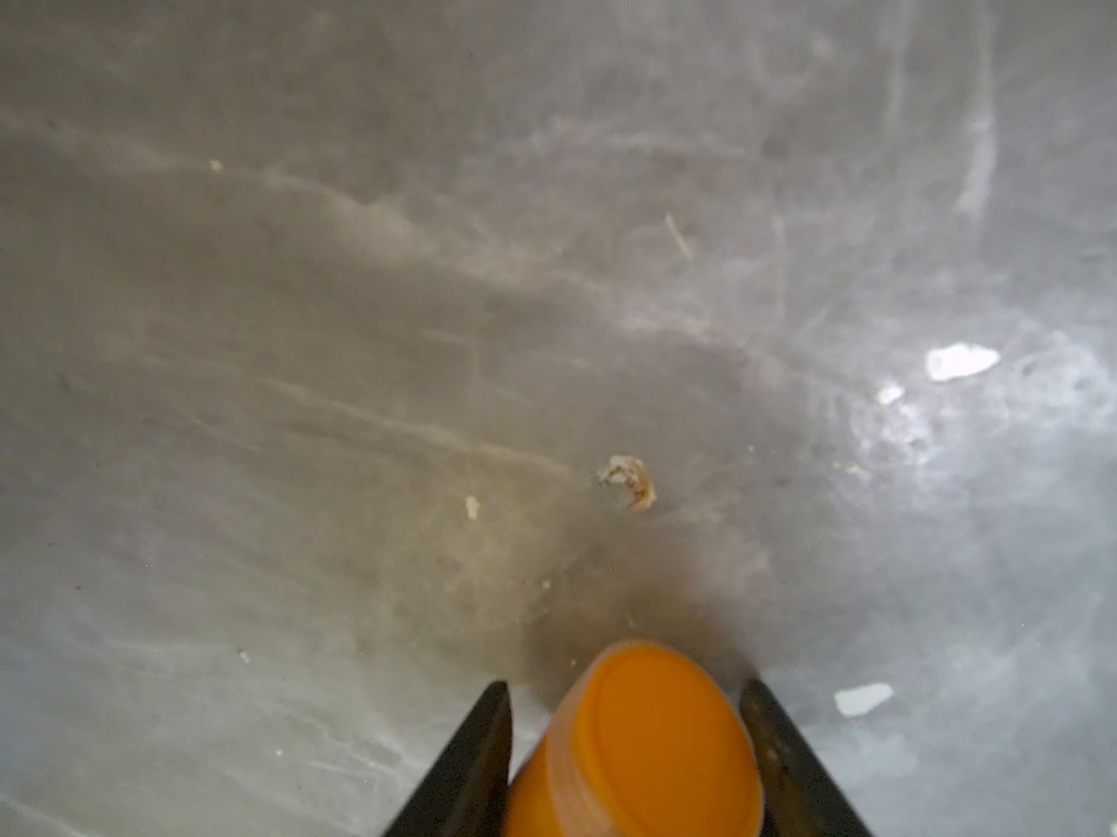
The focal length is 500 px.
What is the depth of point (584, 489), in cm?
8.4
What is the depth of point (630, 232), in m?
0.068
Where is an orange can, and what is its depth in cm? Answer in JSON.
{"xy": [636, 788], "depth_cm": 6.8}
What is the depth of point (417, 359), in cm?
8.0
